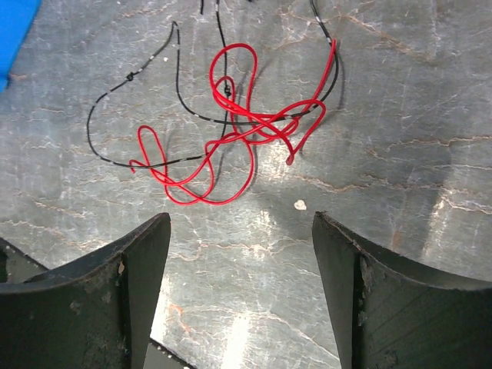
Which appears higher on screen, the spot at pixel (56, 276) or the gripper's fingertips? the gripper's fingertips
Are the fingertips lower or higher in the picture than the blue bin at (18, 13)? lower
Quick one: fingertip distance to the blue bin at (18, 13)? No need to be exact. 27 centimeters
